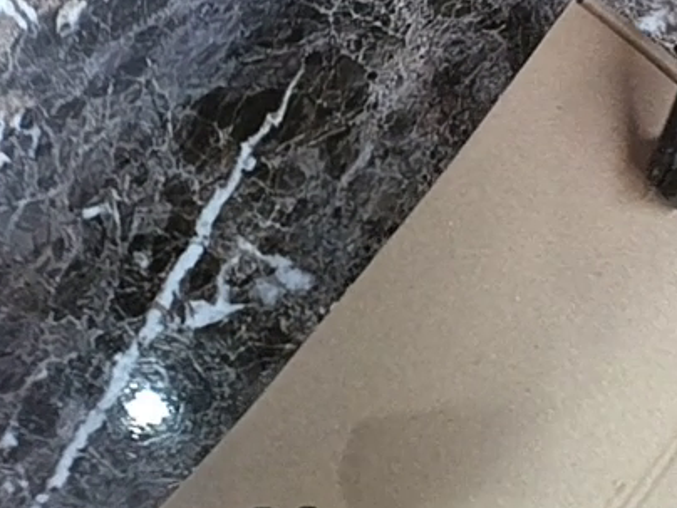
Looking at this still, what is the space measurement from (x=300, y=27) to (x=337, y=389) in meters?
0.126

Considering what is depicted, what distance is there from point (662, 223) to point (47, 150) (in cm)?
20.2

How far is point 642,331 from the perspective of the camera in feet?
0.412

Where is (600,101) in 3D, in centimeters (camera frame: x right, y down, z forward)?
(6.7, -3.7, 13.2)

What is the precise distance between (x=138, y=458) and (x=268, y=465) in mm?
78

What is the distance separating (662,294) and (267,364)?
119mm

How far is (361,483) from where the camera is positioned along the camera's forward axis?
4.95 inches

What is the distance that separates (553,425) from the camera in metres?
0.124

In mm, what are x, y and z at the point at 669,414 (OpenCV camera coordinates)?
(82, 40, 123)

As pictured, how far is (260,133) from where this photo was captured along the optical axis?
18.8 cm

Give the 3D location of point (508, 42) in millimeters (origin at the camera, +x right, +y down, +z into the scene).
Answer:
(60, -72, 185)

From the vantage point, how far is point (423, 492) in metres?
0.125

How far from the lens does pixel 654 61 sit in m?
0.132

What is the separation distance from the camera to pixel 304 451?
0.128 meters

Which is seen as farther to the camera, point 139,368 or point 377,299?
point 139,368

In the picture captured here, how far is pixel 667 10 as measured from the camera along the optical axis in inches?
7.19

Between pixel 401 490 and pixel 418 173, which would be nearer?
pixel 401 490

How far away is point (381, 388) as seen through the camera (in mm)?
128

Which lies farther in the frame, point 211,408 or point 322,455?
point 211,408

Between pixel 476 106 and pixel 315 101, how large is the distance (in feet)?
0.177

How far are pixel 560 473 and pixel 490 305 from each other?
0.044 m
